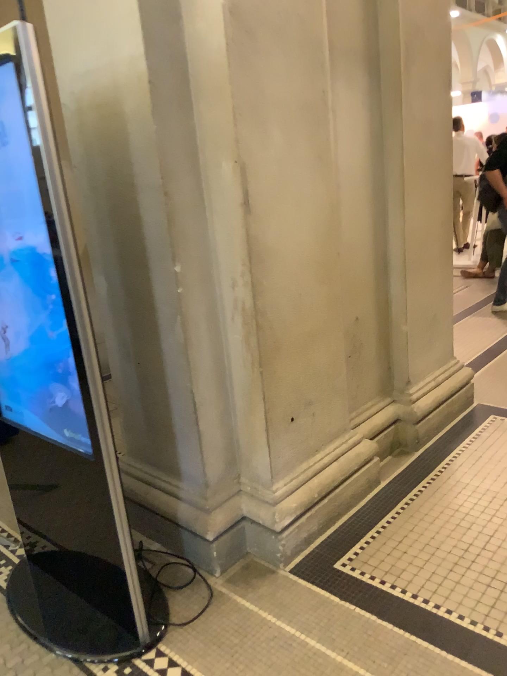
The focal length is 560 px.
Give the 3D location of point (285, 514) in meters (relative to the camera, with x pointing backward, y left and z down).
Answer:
(-2.11, -0.12, 0.67)

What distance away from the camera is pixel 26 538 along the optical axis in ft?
8.09

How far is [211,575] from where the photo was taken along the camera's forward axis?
2.09 m

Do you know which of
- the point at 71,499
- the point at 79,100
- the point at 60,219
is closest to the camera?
the point at 60,219

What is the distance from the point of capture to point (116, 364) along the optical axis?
2320 mm

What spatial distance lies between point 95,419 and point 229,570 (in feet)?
2.96

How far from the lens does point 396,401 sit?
2.85 meters

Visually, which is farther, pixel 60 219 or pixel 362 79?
pixel 362 79

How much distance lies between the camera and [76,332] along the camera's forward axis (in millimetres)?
1506

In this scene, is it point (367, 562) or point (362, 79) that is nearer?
point (367, 562)

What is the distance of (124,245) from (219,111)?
0.60 m

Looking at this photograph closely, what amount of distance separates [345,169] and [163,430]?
1343 millimetres

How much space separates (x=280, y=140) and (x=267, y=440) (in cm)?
109

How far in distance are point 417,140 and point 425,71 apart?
1.07 ft

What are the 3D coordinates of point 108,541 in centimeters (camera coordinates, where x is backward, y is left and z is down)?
(-237, 62, 87)

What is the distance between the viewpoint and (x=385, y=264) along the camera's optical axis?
2.77 m

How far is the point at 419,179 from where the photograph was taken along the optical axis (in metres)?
2.74

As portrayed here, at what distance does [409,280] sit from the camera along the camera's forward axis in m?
2.81

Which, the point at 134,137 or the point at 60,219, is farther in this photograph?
the point at 134,137

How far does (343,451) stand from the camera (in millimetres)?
2426

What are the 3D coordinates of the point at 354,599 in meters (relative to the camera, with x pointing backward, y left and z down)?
(-1.91, -0.34, 0.90)

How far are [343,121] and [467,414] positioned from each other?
69.8 inches

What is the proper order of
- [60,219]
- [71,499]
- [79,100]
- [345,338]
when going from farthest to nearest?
[71,499] > [345,338] > [79,100] > [60,219]
